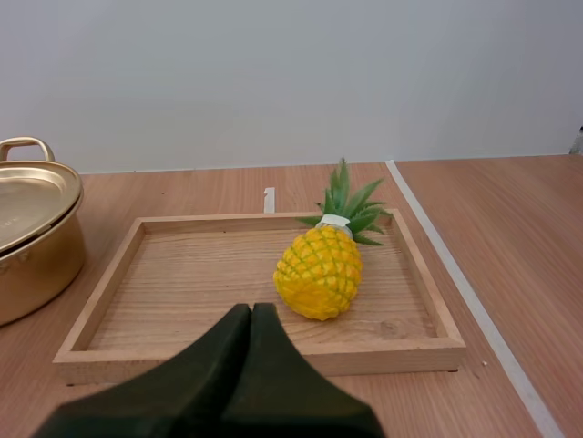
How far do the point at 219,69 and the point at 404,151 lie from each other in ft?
0.86

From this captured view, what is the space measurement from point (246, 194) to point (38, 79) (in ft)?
0.91

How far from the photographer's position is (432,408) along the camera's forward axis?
212 millimetres

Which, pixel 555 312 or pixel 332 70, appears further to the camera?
pixel 332 70

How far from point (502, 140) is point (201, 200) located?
40.9 cm

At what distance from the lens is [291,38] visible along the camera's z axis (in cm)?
39.4

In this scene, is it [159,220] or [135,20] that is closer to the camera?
[159,220]

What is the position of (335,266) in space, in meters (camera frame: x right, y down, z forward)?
(0.027, 0.029, 0.232)

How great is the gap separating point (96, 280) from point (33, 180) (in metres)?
0.11

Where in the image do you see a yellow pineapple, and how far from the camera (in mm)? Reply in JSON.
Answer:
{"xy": [320, 272], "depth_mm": 229}

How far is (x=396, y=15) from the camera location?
0.39 meters

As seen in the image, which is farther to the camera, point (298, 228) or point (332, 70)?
point (332, 70)

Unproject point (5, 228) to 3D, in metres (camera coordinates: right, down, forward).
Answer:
(-0.215, 0.004, 0.260)

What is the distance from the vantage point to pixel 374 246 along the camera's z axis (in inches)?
12.97

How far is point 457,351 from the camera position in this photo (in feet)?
0.73

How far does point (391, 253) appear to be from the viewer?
0.32 meters

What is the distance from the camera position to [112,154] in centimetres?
46.9

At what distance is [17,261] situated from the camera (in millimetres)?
248
